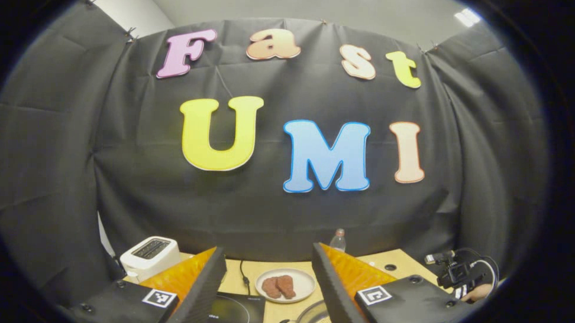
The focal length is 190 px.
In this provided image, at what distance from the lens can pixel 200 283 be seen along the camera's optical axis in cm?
8.1

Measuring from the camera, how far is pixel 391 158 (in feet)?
2.473

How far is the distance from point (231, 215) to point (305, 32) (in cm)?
106.2

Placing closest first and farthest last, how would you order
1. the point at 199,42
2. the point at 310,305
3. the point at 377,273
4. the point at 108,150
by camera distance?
the point at 377,273 → the point at 310,305 → the point at 108,150 → the point at 199,42

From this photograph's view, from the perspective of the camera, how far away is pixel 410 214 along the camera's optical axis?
0.749 metres

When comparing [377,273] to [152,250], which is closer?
[377,273]

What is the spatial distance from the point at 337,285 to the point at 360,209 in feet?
2.402

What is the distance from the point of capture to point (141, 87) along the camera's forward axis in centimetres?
67.3

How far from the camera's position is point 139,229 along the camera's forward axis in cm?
67.5

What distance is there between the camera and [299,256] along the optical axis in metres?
0.746

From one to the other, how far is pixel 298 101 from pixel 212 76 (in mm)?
405

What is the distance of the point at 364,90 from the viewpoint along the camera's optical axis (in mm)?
754

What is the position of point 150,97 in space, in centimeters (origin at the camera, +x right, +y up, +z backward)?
(-63.9, 35.7, -67.8)

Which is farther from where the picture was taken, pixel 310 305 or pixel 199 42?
pixel 199 42

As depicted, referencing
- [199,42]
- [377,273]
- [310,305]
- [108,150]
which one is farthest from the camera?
[199,42]

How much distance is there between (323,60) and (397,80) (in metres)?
0.409

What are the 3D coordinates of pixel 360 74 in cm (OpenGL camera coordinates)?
(35.9, 46.7, -76.2)

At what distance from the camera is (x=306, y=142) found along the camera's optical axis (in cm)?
72.6

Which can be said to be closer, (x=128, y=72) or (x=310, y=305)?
(x=310, y=305)

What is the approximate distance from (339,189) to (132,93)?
1.126m

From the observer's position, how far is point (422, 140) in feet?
2.499

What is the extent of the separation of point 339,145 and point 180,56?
924 mm

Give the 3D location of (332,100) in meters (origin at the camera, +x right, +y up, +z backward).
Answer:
(0.193, 0.292, -0.744)
